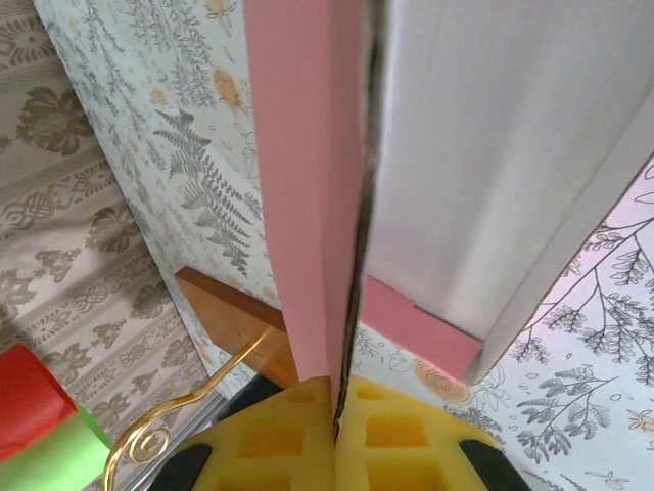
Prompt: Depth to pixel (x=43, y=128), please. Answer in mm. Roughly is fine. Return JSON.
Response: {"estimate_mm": 376}

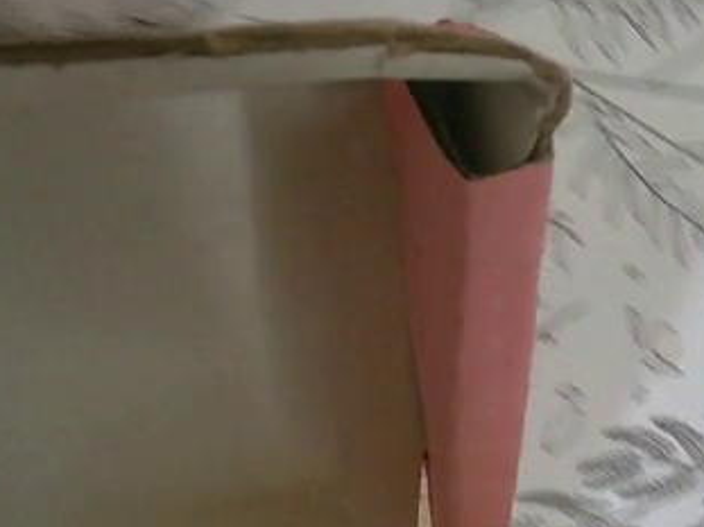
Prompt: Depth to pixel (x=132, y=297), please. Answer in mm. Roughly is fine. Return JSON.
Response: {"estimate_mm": 121}

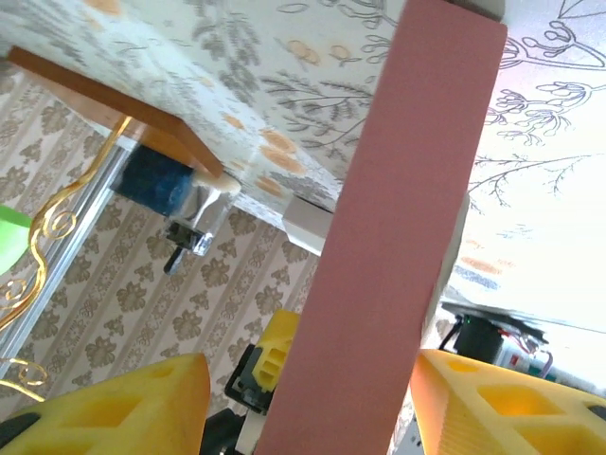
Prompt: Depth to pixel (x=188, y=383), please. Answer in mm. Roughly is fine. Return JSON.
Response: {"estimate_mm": 79}

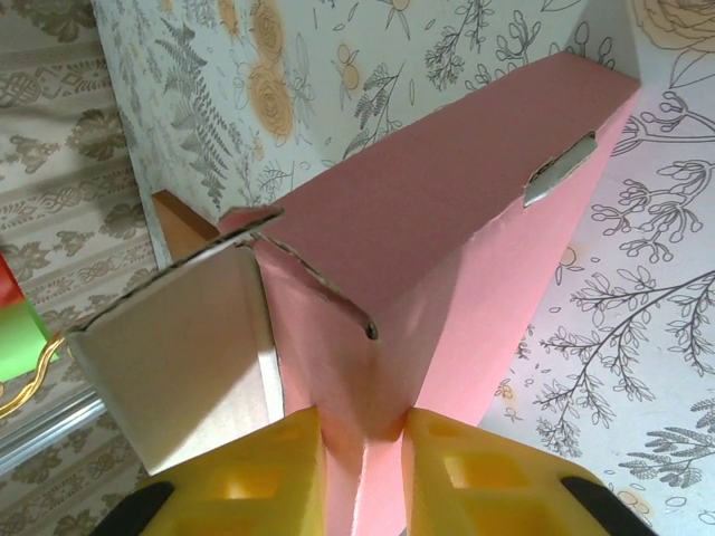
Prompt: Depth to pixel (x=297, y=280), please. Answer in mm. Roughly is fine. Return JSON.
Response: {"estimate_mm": 69}

